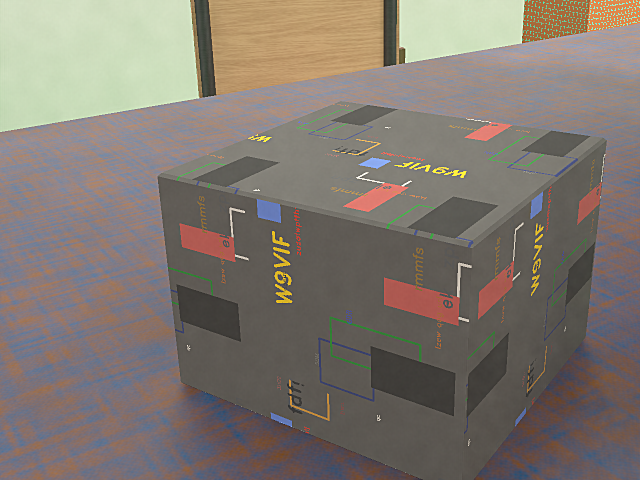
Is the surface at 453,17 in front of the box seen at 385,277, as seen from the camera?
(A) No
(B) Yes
A

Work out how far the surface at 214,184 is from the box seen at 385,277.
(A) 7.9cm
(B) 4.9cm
B

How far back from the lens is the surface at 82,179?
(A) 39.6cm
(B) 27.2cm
A

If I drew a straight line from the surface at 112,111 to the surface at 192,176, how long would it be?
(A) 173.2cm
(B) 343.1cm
B

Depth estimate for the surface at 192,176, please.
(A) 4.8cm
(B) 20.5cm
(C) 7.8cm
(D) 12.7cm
B

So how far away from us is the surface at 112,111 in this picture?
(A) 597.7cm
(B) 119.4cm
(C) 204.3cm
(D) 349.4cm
D

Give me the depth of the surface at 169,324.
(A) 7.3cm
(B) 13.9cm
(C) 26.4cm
C

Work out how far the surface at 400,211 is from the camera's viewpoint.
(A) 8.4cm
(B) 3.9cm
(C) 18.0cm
C

